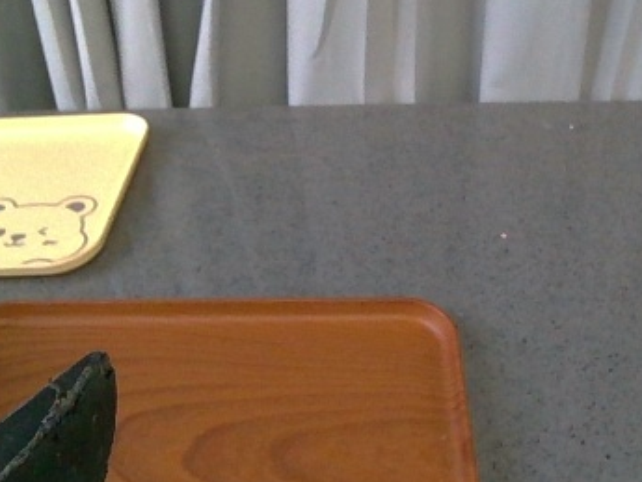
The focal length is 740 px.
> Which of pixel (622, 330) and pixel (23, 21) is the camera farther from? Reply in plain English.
Of pixel (622, 330) and pixel (23, 21), the more remote from the camera is pixel (23, 21).
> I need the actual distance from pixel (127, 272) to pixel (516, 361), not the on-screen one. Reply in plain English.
The estimated distance from pixel (516, 361) to pixel (127, 272) is 10.4 in.
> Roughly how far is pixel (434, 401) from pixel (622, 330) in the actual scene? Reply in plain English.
Between pixel (434, 401) and pixel (622, 330), the distance is 5.2 in.
